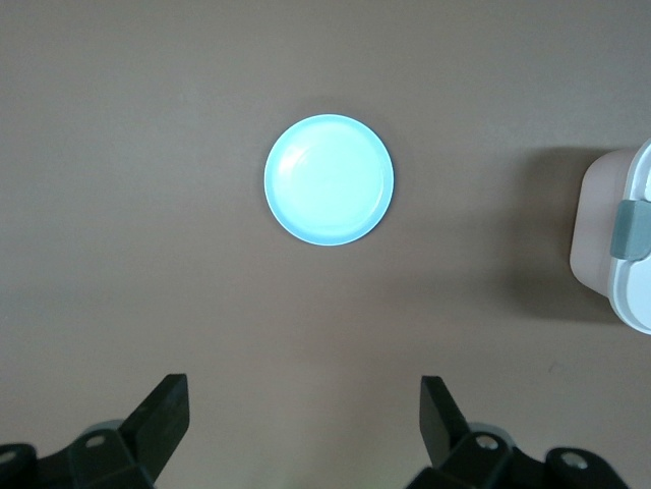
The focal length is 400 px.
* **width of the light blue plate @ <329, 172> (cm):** 18.4
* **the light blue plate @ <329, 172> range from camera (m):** 0.571
